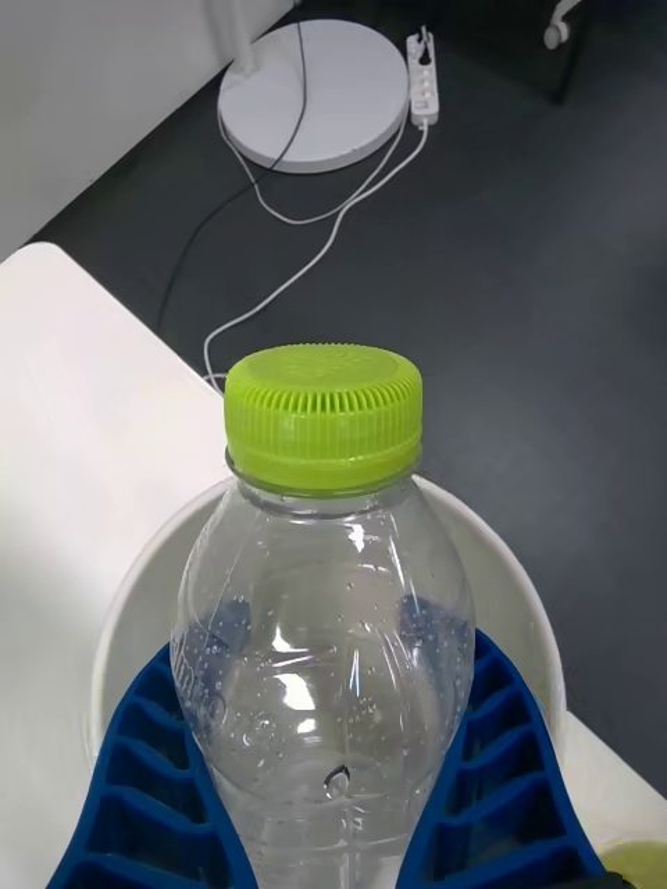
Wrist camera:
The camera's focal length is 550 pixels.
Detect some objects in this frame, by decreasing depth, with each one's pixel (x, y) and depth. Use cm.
white round lamp base: [357, 81]; 157.7 cm
white power strip: [424, 95]; 153.9 cm
white bucket: [509, 609]; 25.4 cm

